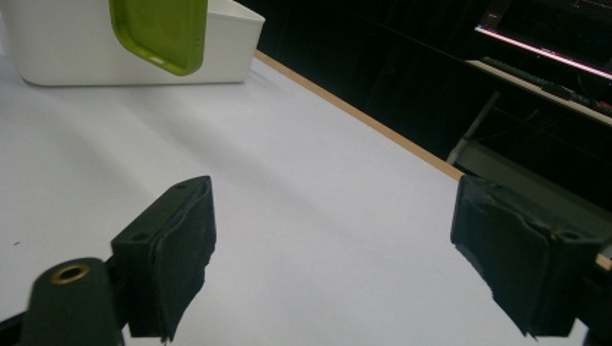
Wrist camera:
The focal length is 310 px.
[INFO] the spot at pixel (321, 117) depth from viewpoint (centimetres): 46
[INFO] the case at (158, 33) depth from viewpoint (centimetres): 23
[INFO] the spot at pixel (93, 189) depth from viewpoint (centimetres): 22
[INFO] the spot at pixel (311, 147) depth from viewpoint (centimetres): 38
